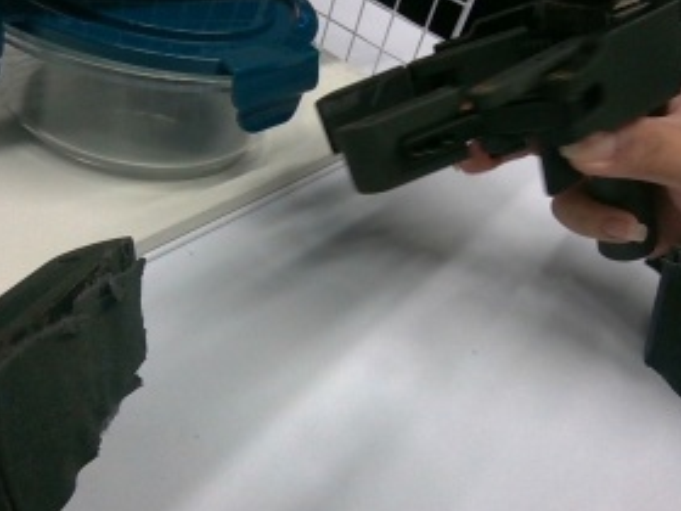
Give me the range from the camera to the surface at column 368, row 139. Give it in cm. The surface at column 368, row 139 sits about 16.7 centimeters away.
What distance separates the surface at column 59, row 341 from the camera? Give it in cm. Maybe 6.1 centimeters.
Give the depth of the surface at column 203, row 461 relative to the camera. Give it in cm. Its depth is about 17.1 centimeters.
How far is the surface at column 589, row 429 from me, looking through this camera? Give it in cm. Close to 22.8 centimeters.
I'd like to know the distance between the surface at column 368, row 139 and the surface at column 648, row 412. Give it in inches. I'd say 7.5 inches.
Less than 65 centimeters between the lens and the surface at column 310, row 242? Yes.
